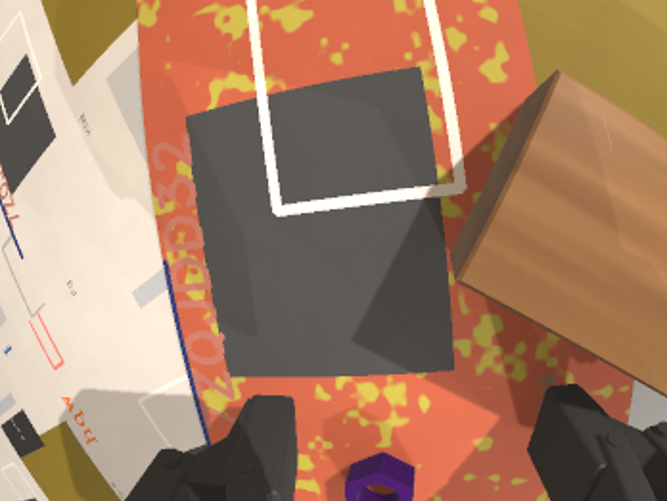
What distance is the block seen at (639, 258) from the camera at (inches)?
2.5 inches
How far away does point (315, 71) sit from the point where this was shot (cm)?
10.1 centimetres
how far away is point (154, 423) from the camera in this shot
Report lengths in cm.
13.4 centimetres
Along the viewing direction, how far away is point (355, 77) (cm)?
9.9 centimetres
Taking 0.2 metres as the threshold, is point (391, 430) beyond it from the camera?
no
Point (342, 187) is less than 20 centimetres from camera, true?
yes
